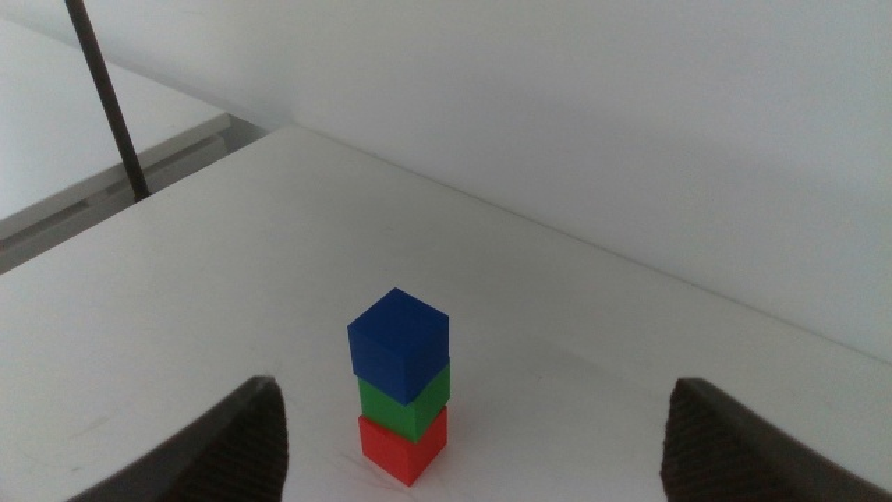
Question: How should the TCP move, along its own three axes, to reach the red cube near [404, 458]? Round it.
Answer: 0.04 m to the left, 0.24 m down and 0.29 m forward

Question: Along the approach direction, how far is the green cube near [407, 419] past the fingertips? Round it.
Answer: 0.28 m

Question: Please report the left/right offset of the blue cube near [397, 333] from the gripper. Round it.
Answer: 0.04 m to the left

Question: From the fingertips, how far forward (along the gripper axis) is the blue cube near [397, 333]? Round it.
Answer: 0.27 m

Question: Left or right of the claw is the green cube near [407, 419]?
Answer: left

